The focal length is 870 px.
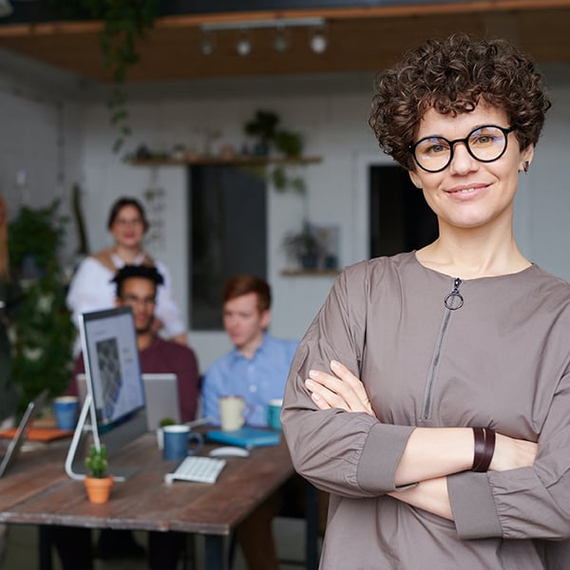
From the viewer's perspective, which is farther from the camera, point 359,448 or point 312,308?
point 312,308

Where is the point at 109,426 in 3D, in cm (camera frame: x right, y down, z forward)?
(-52, 42, 261)

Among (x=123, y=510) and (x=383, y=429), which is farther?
(x=123, y=510)

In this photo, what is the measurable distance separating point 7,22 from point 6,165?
136 centimetres

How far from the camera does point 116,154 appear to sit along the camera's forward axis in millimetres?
7582

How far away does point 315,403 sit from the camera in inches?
55.6

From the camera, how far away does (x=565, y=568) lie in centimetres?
136

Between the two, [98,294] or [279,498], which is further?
[98,294]

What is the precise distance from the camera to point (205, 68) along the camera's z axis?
6859mm

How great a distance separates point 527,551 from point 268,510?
2.01m

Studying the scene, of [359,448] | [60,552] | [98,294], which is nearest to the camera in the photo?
[359,448]

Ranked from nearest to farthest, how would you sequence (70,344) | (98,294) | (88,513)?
1. (88,513)
2. (98,294)
3. (70,344)

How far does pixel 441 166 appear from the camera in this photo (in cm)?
133

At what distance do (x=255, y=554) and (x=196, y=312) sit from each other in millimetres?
4485

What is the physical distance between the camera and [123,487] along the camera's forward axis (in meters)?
2.44

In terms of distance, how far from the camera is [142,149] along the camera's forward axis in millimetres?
7344

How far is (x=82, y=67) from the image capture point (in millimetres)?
6816

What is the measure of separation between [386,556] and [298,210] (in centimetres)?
594

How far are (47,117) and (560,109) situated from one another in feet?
13.5

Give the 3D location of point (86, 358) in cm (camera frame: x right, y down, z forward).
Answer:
(-55, 21, 244)

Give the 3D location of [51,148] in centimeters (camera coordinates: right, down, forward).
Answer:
(-194, -113, 723)

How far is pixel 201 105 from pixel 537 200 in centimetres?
286

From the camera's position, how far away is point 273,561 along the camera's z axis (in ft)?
10.4
